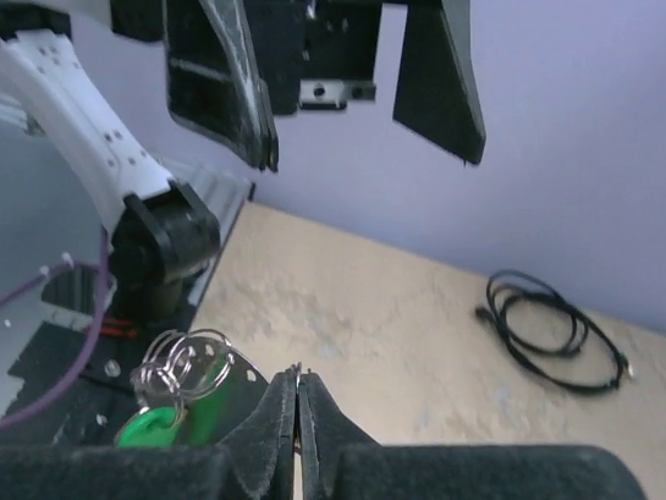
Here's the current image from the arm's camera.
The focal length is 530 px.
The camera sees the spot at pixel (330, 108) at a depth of 26.2 cm.
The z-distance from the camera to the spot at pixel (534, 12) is 61.4 cm.
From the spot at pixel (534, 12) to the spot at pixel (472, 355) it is 40.0 cm.
